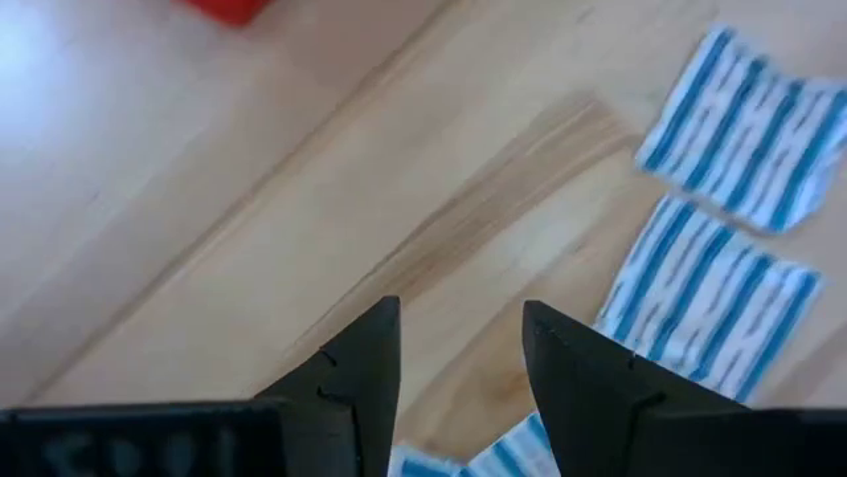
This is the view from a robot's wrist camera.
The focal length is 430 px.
Is the striped strips at (x=708, y=285) less than 0.06 m from the gripper's fingertips? Reply YES or NO.
=> NO
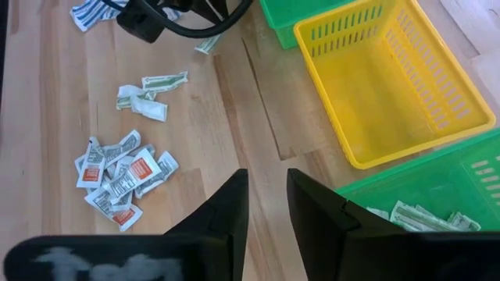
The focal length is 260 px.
Is the yellow bin at (x=398, y=78) less than 0.3 m from the gripper's fingertips? Reply YES or NO.
=> YES
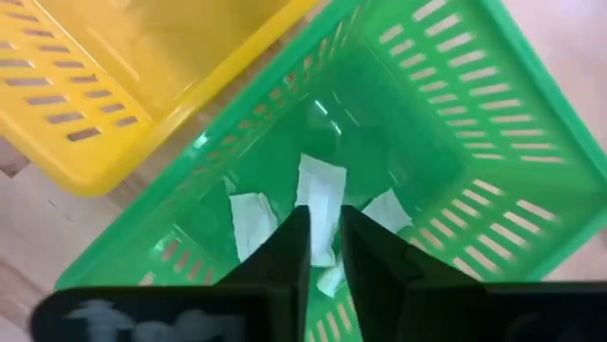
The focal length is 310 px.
Is the white packet at (x=320, y=204) less than 0.025 m from the gripper's fingertips? Reply YES or NO.
=> NO
